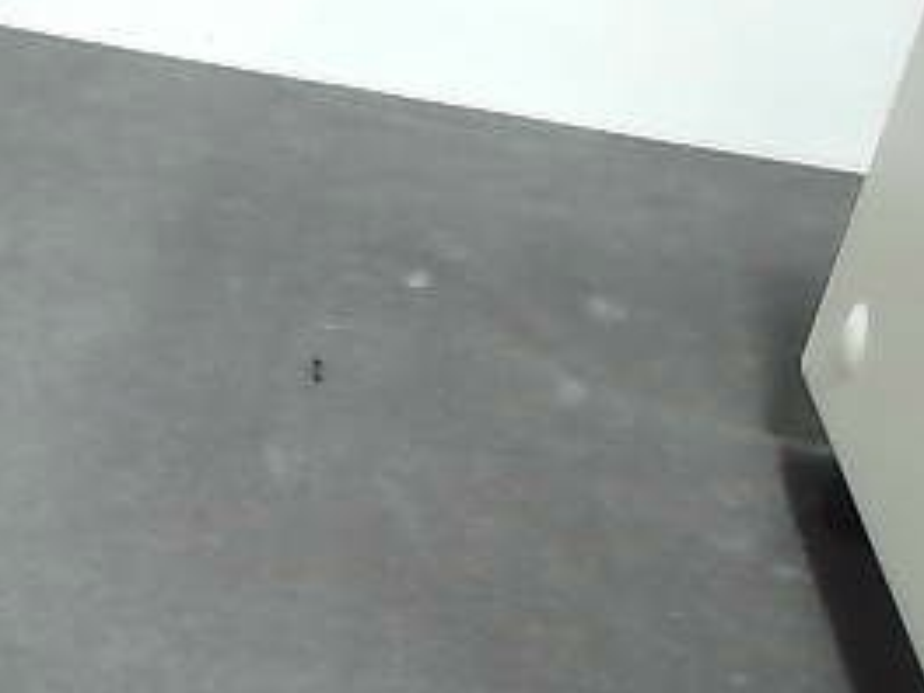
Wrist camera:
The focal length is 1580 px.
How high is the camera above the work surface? 0.207m
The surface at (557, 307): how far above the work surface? 0.000m
